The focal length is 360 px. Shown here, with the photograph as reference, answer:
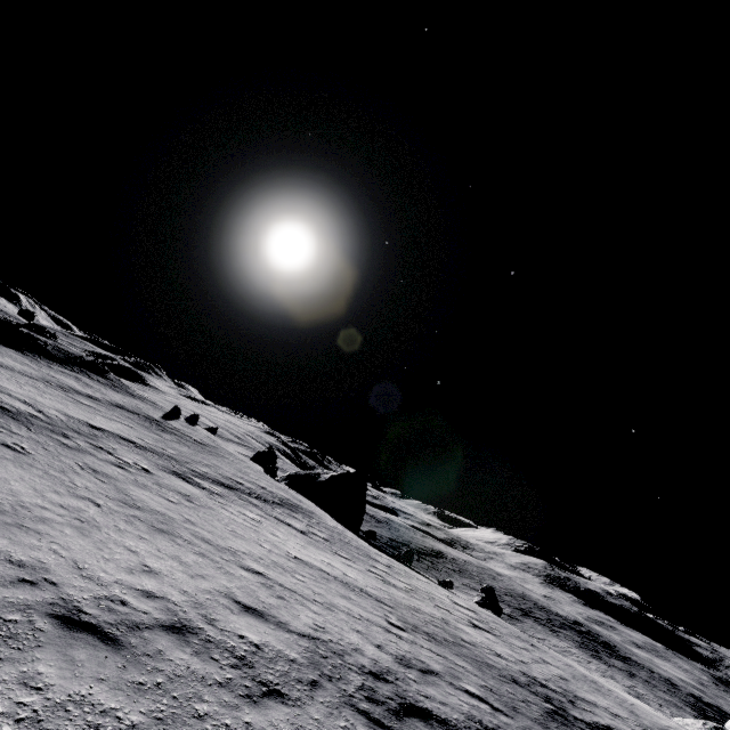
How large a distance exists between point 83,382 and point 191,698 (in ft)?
135

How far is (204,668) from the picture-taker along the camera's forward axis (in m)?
6.44

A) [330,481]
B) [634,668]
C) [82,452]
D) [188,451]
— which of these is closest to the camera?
[82,452]

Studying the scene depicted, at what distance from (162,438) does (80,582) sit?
2435 cm

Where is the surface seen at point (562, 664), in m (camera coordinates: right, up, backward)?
(10.73, -16.24, -19.80)

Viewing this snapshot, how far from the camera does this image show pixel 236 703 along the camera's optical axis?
6035mm

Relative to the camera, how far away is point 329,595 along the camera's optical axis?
1308 centimetres

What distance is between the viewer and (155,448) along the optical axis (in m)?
24.0

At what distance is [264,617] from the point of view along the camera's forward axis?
9.27m

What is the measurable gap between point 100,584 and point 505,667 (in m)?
15.5

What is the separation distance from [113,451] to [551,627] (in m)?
72.7

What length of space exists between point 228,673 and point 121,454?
15139 mm

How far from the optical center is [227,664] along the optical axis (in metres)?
6.86

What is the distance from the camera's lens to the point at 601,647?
62.8m

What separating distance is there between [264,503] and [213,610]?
1581 centimetres

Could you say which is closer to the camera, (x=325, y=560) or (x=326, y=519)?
(x=325, y=560)

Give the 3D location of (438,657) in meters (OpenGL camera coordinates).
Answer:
(2.51, -9.96, -12.43)

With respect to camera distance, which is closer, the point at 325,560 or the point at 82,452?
the point at 82,452

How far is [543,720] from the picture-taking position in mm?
11547

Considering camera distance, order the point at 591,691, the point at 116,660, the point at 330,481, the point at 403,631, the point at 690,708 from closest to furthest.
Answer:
the point at 116,660 < the point at 403,631 < the point at 591,691 < the point at 330,481 < the point at 690,708

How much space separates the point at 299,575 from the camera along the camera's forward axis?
13.7 meters

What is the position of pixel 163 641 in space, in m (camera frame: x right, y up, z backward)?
(-3.65, -5.01, -6.61)

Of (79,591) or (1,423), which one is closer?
(79,591)
